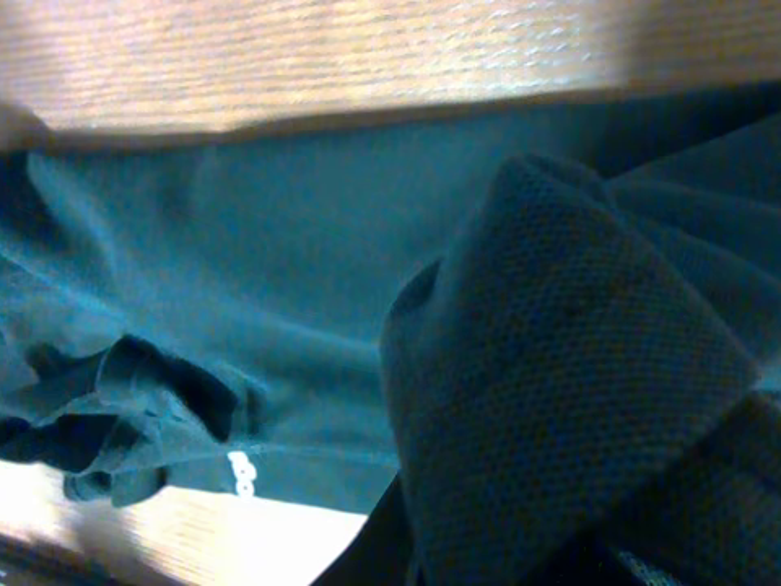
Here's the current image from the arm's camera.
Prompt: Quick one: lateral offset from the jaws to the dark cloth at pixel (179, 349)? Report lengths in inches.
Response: 4.8 inches to the left

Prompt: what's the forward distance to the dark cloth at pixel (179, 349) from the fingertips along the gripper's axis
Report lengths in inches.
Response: 4.6 inches

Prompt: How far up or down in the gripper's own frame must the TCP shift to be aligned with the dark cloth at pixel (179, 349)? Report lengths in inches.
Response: 1.7 inches down

